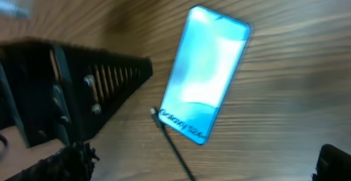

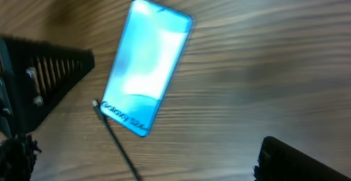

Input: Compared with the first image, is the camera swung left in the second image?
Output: No.
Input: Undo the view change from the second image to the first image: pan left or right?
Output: Right.
